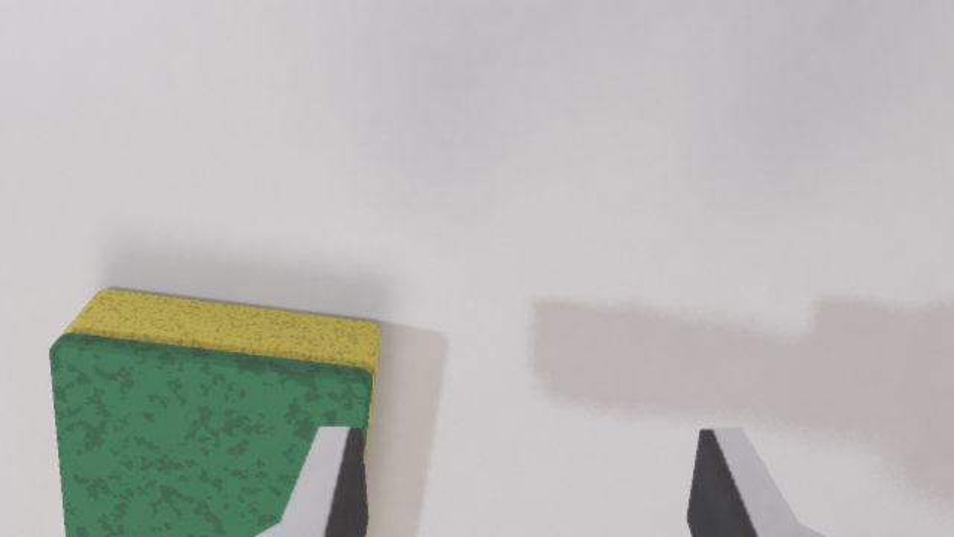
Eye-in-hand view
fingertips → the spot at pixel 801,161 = 4 inches.
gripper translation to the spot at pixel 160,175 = Left 3 inches / up 1 inch / forward 3 inches.
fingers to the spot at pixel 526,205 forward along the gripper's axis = 3 inches.
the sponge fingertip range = 3 inches.
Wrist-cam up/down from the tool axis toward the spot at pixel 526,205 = Up.
